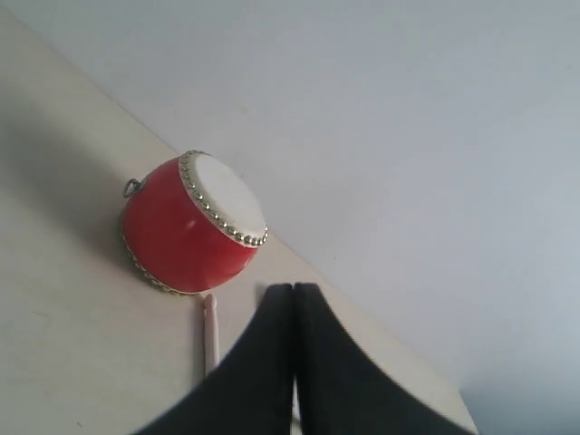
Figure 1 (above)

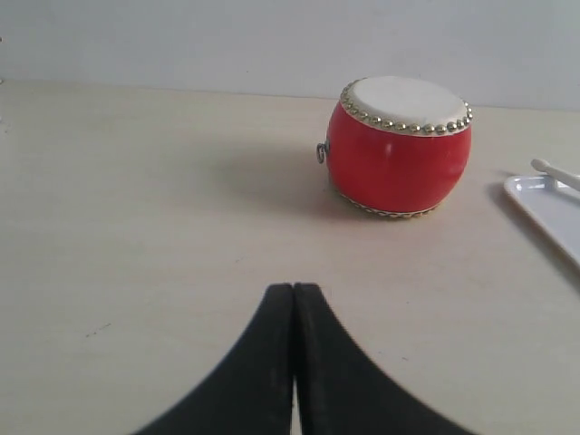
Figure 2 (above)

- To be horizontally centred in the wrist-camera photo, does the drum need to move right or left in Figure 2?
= left
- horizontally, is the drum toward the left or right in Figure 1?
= left
